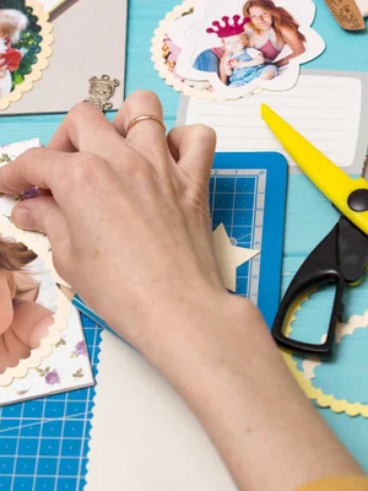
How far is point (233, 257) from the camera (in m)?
0.929
